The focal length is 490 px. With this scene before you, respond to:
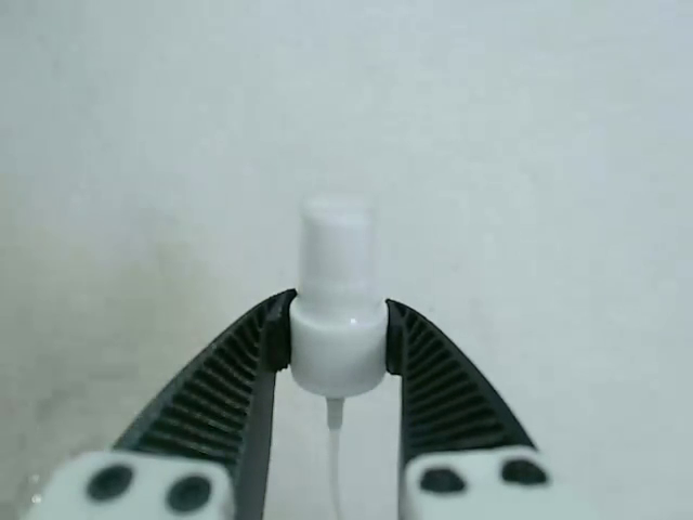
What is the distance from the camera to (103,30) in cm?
26.7

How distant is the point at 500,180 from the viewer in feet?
0.886

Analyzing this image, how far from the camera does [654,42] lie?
284 mm

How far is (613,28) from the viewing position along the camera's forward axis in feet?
0.930

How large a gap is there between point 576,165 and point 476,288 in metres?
0.090

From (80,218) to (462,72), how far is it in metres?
0.220

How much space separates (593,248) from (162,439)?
0.249m

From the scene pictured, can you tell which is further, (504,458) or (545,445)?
(545,445)

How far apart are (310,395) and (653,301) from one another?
191 millimetres

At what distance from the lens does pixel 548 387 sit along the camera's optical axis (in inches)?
10.14

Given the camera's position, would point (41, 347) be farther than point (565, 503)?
Yes

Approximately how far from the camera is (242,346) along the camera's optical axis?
0.373 ft

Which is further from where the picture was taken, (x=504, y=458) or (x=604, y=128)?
(x=604, y=128)

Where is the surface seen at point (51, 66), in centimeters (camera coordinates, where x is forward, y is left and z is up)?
(26.2, 16.3, 10.4)

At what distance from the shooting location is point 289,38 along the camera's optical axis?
0.273m

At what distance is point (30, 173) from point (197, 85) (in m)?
0.097

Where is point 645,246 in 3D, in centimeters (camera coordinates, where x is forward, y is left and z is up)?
(26.9, -16.0, 0.8)

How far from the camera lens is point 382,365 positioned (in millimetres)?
133

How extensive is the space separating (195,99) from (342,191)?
0.094 meters

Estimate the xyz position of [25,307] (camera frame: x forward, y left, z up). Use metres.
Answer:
(0.243, 0.164, -0.023)

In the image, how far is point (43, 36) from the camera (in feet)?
0.869
